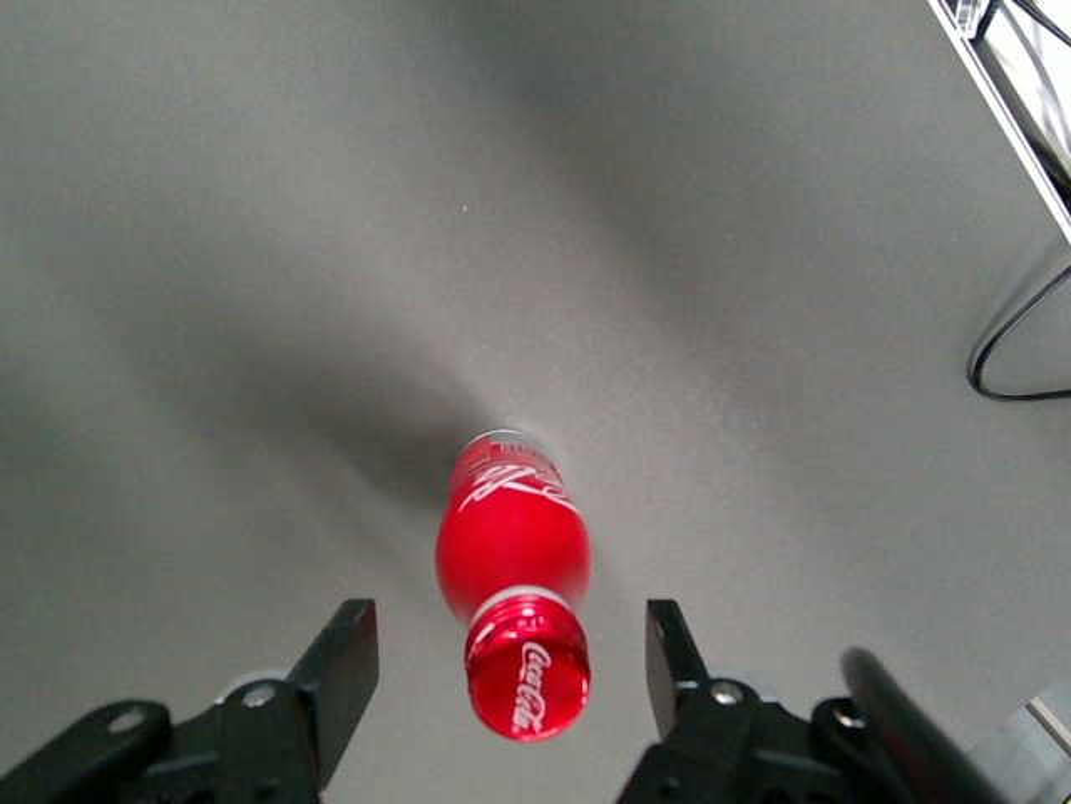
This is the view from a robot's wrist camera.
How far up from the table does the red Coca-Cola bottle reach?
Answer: It stands 7.8 inches high.
